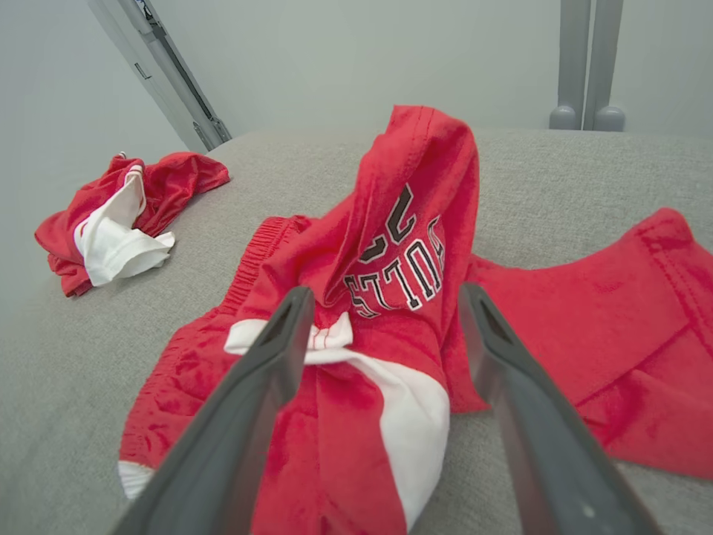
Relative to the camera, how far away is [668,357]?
0.143 metres

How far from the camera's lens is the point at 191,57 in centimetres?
102.6

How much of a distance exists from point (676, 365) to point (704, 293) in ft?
0.126

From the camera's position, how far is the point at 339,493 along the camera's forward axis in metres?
0.120

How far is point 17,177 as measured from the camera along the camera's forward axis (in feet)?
2.338

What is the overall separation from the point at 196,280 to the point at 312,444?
211 millimetres

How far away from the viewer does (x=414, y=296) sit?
155 millimetres

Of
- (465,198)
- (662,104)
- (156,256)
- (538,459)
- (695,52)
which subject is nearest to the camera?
(538,459)

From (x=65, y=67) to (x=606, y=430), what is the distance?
3.231 feet

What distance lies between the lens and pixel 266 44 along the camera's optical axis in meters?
0.833

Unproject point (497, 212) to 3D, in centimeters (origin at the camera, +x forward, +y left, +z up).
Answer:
(25.0, -9.9, 3.8)

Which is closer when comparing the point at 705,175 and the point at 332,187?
the point at 705,175

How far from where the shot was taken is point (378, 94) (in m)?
0.754

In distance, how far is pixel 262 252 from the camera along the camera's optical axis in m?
0.233

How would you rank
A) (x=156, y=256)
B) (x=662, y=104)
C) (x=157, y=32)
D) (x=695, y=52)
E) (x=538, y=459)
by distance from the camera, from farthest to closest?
(x=157, y=32), (x=662, y=104), (x=695, y=52), (x=156, y=256), (x=538, y=459)

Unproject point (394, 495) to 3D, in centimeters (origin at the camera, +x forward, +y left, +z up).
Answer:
(11.9, -1.3, -7.5)

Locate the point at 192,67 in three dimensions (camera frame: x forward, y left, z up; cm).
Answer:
(105.7, 46.8, 57.5)

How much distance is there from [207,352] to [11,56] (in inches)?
33.09

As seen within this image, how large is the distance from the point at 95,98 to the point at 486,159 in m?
0.833

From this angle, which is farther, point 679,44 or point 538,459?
point 679,44

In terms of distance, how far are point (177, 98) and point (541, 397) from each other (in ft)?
4.044

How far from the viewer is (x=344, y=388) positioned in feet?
0.479
